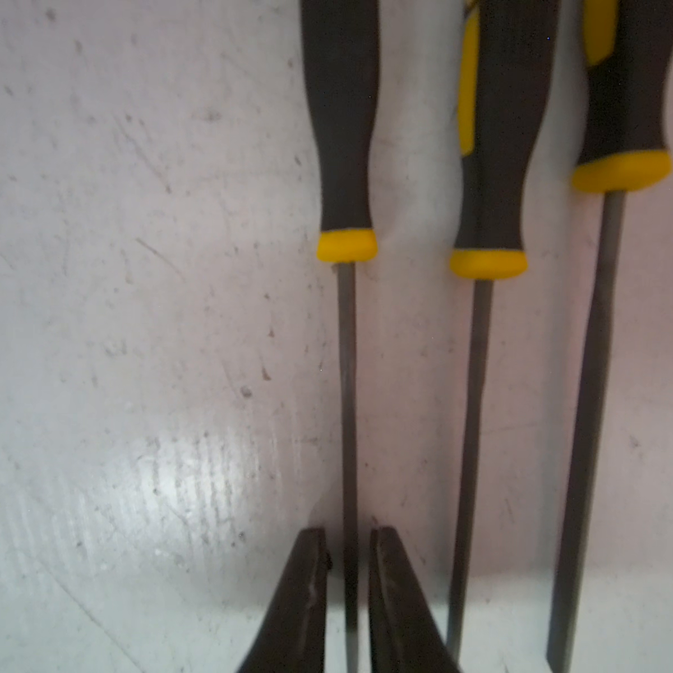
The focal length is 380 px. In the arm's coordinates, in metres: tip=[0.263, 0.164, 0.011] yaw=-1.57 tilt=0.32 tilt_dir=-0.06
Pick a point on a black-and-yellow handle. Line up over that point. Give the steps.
Black-and-yellow handle: at (341, 43)
Where the gripper would land: (359, 544)
Offset right in the image ≈ -0.005 m
Offset up in the image ≈ 0.102 m
Image right, in the arm's axes = (cos(yaw), sin(yaw)) = (cos(-1.57), sin(-1.57)) = (0.001, -1.000)
Image up, in the arm's axes = (-sin(yaw), cos(yaw)) = (1.000, 0.001)
Move = offset right · image right + offset up · image up = -0.005 · (0.001, -1.000) + 0.102 · (1.000, 0.001) = (0.102, 0.005) m
Goal = tip + move = (0.263, 0.164) + (0.102, 0.005) = (0.365, 0.169) m
Distance to move = √(0.102² + 0.005²) = 0.102 m
Lined up before moving (within 0.02 m)? 0.102 ≥ 0.02, so no
